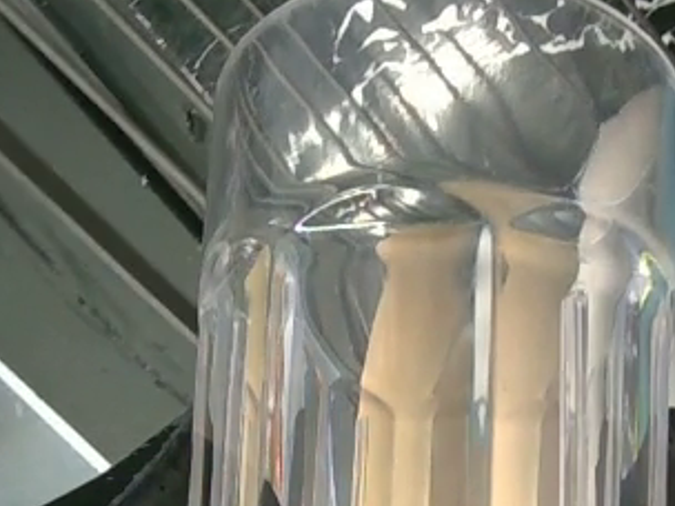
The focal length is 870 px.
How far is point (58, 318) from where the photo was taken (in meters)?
0.39

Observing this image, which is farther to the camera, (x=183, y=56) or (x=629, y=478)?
(x=183, y=56)

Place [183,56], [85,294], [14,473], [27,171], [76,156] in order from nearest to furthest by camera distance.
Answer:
[27,171] < [183,56] < [76,156] < [85,294] < [14,473]

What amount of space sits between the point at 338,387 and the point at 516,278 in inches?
1.06

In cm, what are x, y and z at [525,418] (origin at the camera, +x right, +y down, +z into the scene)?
(2.4, 2.1, 10.6)

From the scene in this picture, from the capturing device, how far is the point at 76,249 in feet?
1.22

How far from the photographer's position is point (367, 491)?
0.337 feet

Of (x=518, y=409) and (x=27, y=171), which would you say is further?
(x=27, y=171)

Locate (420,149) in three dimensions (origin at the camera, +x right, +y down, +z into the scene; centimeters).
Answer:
(1.1, -1.4, 11.8)

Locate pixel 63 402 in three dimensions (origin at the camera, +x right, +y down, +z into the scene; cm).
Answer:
(-12.3, 6.9, 41.1)

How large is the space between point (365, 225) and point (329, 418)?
25 mm

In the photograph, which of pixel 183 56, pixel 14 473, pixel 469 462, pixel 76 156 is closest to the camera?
pixel 469 462

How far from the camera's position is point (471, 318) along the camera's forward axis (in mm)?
109

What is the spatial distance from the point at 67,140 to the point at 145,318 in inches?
3.09

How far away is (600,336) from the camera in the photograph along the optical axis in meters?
0.11

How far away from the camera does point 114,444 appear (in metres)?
0.41

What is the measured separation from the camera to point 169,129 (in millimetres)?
343

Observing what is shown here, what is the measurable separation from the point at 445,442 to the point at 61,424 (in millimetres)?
349

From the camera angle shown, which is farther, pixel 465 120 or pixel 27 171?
pixel 27 171

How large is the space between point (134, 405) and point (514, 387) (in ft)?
1.05

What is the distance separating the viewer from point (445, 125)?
0.12m

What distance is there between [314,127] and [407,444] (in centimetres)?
4.7

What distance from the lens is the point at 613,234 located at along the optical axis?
0.398 ft
